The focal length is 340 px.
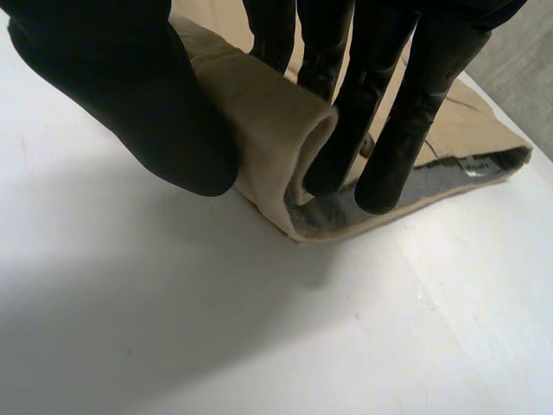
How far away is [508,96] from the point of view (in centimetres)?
60.3

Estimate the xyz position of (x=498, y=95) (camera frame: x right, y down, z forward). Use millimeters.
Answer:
(410, -199, 615)

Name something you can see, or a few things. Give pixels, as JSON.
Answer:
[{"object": "shorts", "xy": [267, 138]}]

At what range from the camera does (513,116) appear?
1.961 ft

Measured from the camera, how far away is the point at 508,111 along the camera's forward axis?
1.979 feet

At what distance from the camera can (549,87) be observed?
0.557 m

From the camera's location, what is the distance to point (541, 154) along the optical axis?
553 millimetres

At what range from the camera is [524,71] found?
1.913 feet

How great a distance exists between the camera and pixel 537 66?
569 millimetres

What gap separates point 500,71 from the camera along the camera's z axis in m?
0.611
